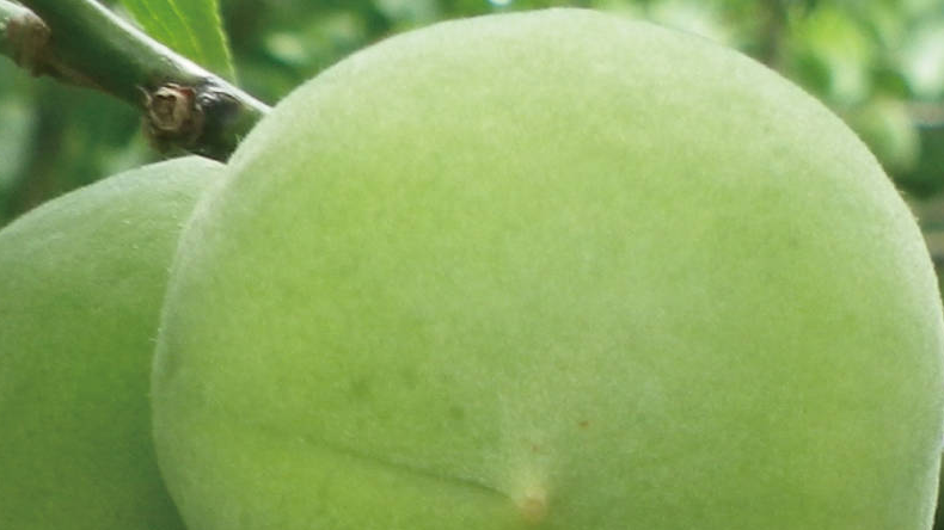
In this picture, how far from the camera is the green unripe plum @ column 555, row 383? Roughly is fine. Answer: approximately 5in
